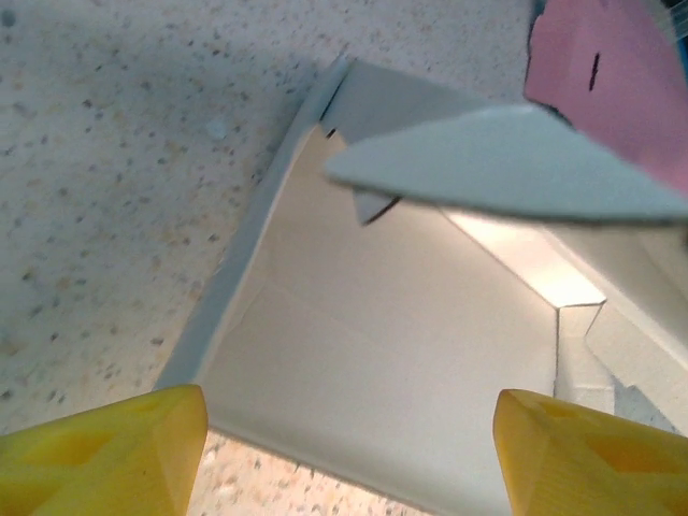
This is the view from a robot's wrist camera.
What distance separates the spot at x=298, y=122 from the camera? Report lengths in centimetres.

16.9

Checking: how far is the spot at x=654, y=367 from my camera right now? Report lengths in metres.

0.204

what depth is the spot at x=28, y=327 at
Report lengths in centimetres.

10.7

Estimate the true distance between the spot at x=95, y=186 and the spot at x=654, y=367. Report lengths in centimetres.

25.2

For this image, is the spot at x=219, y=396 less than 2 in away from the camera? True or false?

False

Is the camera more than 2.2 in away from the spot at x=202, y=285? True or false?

True

